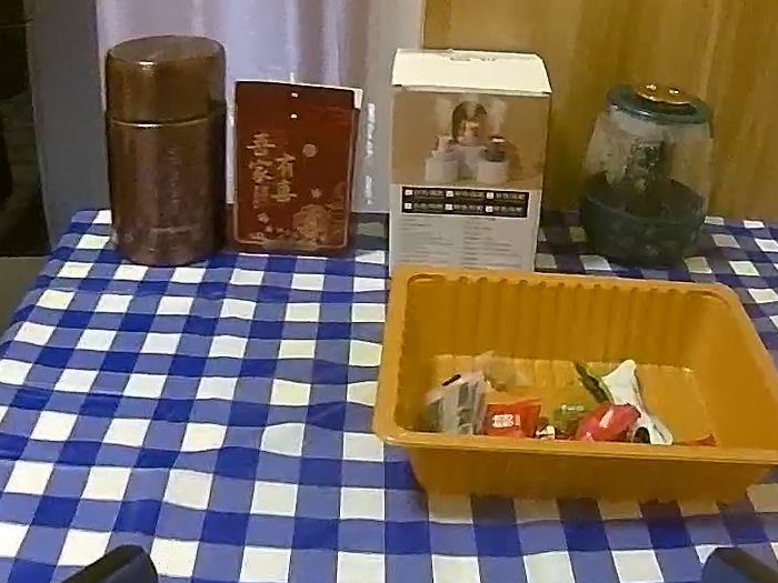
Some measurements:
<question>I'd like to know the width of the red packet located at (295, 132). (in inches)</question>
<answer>around 4.2 inches</answer>
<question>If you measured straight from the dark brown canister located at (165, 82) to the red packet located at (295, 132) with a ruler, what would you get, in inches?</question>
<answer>around 4.9 inches</answer>
